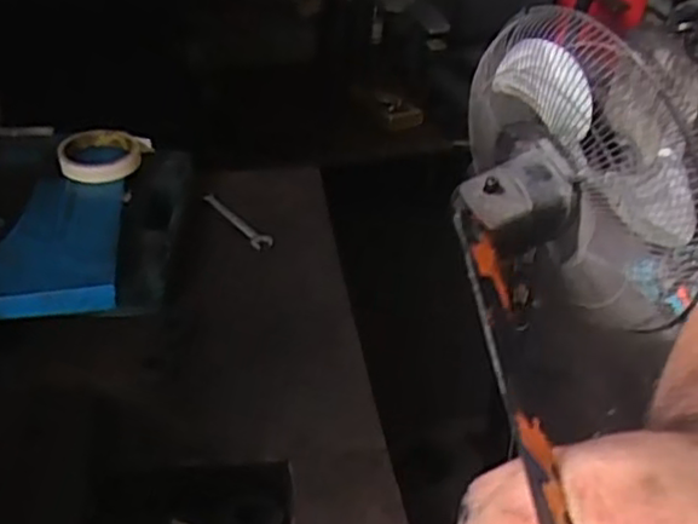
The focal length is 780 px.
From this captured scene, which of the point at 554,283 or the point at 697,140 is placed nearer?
the point at 554,283

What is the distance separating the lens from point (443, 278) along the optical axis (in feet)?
6.384

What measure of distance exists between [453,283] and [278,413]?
1.249 m

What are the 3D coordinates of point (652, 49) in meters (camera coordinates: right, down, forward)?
(0.847, -0.594, 2.140)

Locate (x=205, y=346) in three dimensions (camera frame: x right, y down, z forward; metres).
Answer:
(-0.151, 0.089, 0.831)

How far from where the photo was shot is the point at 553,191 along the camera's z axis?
3.454 feet

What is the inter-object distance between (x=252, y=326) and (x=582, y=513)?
73.5 centimetres

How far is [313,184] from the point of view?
111.5 centimetres

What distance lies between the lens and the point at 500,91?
1.201 metres

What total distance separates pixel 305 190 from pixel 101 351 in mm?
391

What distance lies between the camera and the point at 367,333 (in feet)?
6.366

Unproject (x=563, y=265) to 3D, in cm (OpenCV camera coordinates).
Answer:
(32.4, 0.6, 116.9)

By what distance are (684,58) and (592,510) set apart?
213.3cm

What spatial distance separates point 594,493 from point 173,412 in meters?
0.650

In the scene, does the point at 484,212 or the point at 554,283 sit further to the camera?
the point at 554,283

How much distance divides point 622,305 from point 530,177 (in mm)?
231

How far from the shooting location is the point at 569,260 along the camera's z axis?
3.799 ft

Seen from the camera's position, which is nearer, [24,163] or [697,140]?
[24,163]

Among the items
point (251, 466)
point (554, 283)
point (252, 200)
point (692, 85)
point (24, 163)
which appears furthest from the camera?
point (692, 85)

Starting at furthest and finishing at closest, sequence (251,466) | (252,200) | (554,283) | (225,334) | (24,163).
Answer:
(554,283) → (252,200) → (225,334) → (251,466) → (24,163)

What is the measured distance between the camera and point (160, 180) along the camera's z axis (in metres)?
0.968

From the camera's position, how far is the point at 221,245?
0.964 meters

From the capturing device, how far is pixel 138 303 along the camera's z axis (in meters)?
0.841
